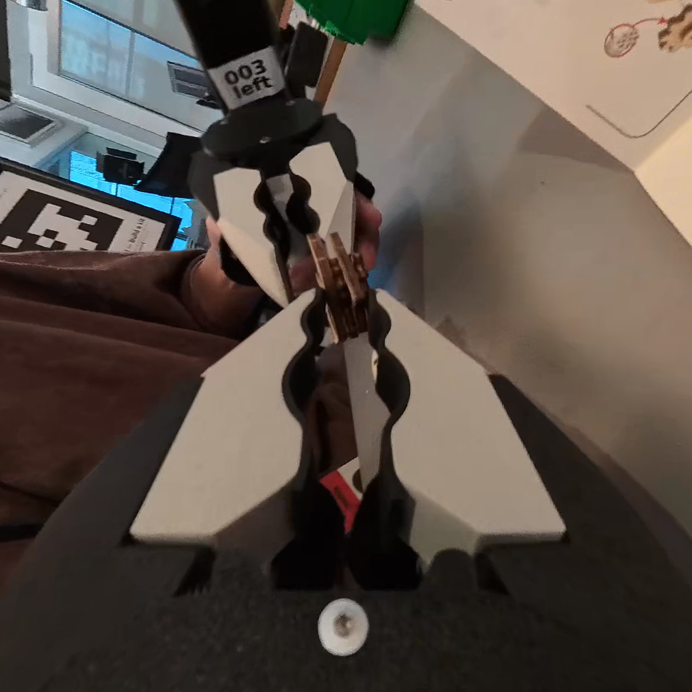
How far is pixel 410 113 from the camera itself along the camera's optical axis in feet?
1.053

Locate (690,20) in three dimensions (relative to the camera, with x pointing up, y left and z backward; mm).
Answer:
(83, -87, -104)

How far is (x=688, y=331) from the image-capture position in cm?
10.2

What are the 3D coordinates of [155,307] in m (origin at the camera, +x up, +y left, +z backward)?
(0.041, 0.197, -0.438)

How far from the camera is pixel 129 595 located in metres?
0.057

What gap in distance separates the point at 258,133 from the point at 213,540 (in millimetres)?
232

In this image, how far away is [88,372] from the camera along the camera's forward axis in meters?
0.345

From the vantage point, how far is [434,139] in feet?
0.883

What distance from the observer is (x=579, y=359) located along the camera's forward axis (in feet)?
0.422

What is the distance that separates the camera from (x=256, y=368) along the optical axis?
0.321 feet

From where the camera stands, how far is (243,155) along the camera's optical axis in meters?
0.233

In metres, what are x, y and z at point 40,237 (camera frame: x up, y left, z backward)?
(0.176, 0.491, -0.680)

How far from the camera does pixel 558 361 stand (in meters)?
0.136
